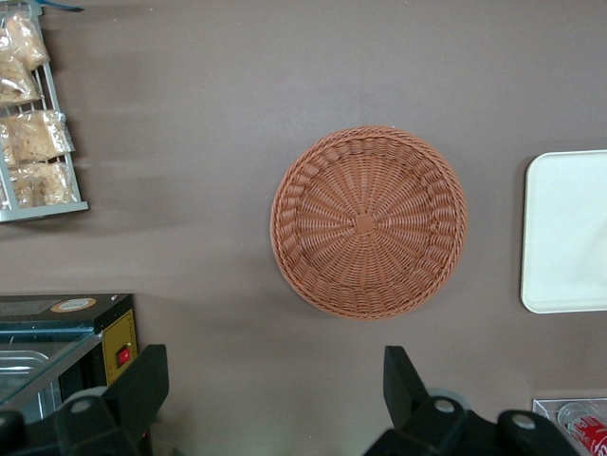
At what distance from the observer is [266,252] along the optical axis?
61.5cm

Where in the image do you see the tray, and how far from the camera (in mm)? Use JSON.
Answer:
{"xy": [569, 234], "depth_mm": 602}

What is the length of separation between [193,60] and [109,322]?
0.419 m

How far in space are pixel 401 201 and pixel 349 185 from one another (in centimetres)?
8.7

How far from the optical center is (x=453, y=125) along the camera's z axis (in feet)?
1.901

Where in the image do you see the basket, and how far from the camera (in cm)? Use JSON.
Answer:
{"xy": [369, 221], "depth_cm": 59.5}

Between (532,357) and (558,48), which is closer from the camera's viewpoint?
(558,48)

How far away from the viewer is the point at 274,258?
2.021ft

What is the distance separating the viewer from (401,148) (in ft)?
1.788

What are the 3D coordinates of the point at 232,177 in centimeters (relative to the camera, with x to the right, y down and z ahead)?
(-11.9, -9.0, 59.6)

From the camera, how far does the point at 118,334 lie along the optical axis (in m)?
0.568

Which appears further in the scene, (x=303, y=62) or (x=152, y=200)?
(x=152, y=200)

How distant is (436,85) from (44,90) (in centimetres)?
61.0

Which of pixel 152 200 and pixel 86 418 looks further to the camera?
pixel 152 200

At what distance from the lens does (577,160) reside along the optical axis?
583mm

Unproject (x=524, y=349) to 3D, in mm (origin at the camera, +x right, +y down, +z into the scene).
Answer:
(381, 202, 635)

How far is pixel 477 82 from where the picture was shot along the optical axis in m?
0.568

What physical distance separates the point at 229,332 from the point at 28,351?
0.921ft

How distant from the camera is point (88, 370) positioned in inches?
19.94
